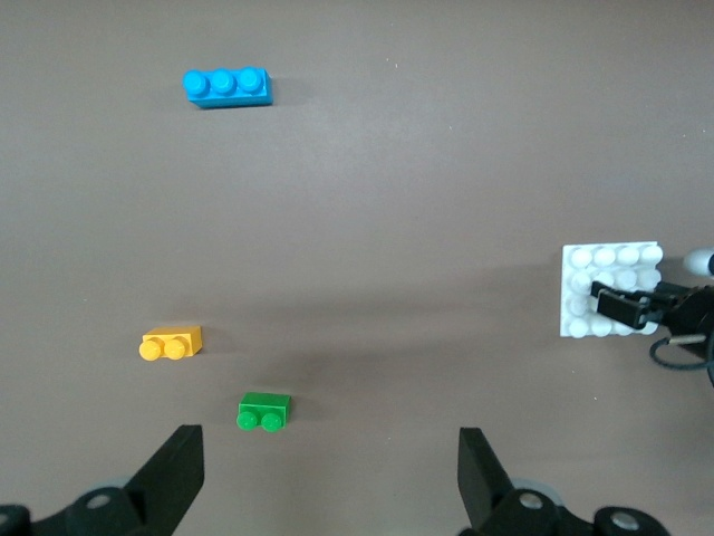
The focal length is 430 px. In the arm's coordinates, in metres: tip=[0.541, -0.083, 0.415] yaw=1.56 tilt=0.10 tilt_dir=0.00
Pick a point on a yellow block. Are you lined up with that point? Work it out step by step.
Yellow block: pixel (180, 341)
Going straight down, the gripper lands at: (352, 260)
Offset right in the picture ~ -0.222 m
Offset up in the picture ~ -0.092 m
Picture right, in the arm's axes = (cos(yaw), sin(yaw)) = (cos(1.56), sin(1.56)) = (0.011, 1.000)
Picture up, in the arm's axes = (-sin(yaw), cos(yaw)) = (-1.000, 0.011)
Move = offset right * picture right + offset up * picture up = -0.222 * (0.011, 1.000) + (-0.092) * (-1.000, 0.011) = (0.090, -0.223) m
New position = tip + move = (0.541, -0.083) + (0.090, -0.223) = (0.631, -0.306) m
Length of the move = sqrt(0.090**2 + (-0.223)**2) = 0.240 m
Lined up (within 0.02 m)? 0.240 >= 0.02, so no
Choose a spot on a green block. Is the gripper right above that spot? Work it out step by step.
Green block: pixel (266, 410)
Going straight down, the gripper lands at: (352, 260)
Offset right in the picture ~ -0.118 m
Offset up in the picture ~ -0.190 m
Picture right, in the arm's axes = (cos(yaw), sin(yaw)) = (cos(1.56), sin(1.56)) = (0.011, 1.000)
Picture up, in the arm's axes = (-sin(yaw), cos(yaw)) = (-1.000, 0.011)
Move = offset right * picture right + offset up * picture up = -0.118 * (0.011, 1.000) + (-0.190) * (-1.000, 0.011) = (0.189, -0.120) m
New position = tip + move = (0.541, -0.083) + (0.189, -0.120) = (0.730, -0.203) m
Length of the move = sqrt(0.189**2 + (-0.120)**2) = 0.224 m
Lined up (within 0.02 m)? 0.224 >= 0.02, so no
